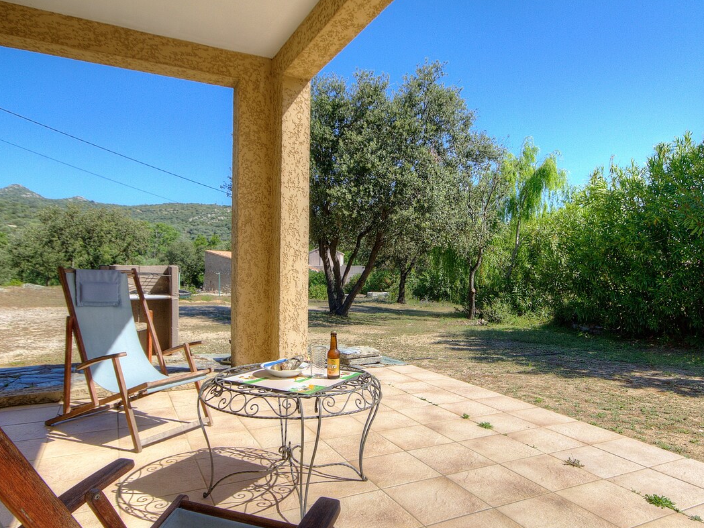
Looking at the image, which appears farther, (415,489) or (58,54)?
(58,54)

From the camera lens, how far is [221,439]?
9.26ft

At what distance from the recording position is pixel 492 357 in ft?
23.0

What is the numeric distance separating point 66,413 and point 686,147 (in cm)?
1000

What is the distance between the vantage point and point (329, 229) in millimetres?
10646

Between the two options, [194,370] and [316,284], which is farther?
[316,284]

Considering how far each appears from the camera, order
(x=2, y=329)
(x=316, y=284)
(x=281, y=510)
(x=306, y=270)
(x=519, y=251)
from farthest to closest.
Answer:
(x=316, y=284) → (x=519, y=251) → (x=2, y=329) → (x=306, y=270) → (x=281, y=510)

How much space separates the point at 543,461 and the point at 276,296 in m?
2.30

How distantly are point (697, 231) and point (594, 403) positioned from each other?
4899 millimetres

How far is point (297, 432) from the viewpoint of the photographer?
9.56 ft

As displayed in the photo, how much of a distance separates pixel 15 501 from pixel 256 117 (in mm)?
3801

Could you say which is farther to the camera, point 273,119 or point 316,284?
point 316,284

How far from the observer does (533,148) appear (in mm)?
13062

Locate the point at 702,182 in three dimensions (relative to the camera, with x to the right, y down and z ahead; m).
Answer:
(5.80, -1.34, 7.76)

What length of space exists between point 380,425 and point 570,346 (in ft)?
21.1

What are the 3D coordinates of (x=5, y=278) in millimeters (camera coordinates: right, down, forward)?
(-4848, 196, 6889)

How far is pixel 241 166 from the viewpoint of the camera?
13.1 ft

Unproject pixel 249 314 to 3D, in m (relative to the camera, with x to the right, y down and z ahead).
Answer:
(-0.85, 0.42, 4.04)

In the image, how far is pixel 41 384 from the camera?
3.67 meters

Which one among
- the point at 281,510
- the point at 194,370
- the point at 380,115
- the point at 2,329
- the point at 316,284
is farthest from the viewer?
the point at 316,284

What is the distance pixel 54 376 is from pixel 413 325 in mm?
8417

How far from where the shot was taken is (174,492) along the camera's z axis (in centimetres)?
213

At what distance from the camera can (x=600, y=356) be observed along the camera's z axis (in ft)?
24.0
